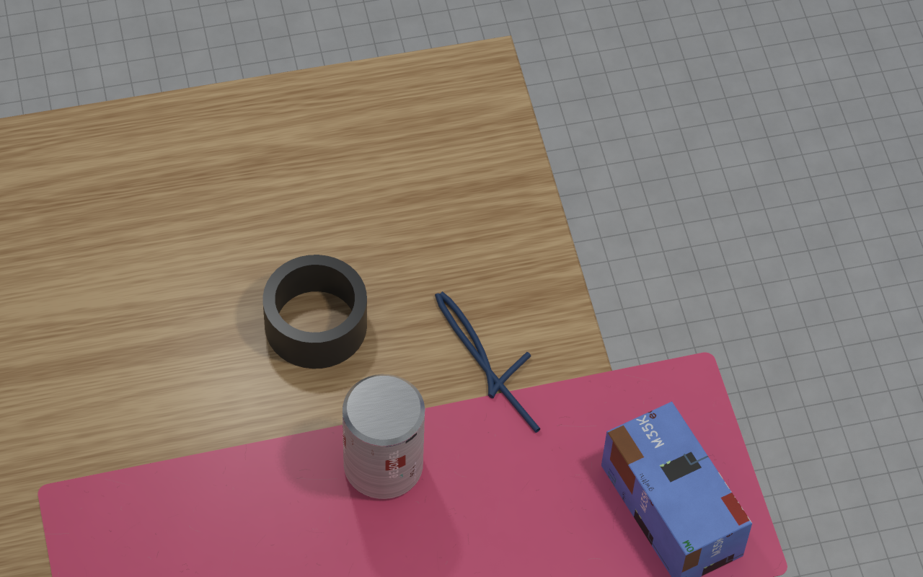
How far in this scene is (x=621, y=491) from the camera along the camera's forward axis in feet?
7.517

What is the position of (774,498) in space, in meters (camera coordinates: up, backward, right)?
(-0.265, -3.129, 0.395)

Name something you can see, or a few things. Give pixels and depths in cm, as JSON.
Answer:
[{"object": "can", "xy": [383, 435], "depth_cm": 220.3}]

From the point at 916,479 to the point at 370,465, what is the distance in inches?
44.47

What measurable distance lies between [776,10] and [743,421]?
2.241 ft

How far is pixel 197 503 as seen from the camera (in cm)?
228.5

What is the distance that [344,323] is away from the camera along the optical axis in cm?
233.8

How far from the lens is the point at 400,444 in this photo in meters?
2.207

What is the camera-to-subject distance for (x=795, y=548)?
3092mm

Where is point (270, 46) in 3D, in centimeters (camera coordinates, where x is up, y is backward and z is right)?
(34.1, -349.2, -26.9)

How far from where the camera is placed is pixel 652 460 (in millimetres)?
2247

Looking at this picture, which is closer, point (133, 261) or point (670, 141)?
point (133, 261)

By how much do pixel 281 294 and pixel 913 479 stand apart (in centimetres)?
109.8

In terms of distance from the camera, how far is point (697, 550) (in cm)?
220.2

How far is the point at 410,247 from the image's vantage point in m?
2.444

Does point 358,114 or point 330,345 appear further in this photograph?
point 358,114

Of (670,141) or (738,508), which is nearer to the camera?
(738,508)

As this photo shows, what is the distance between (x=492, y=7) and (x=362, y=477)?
140.8 cm
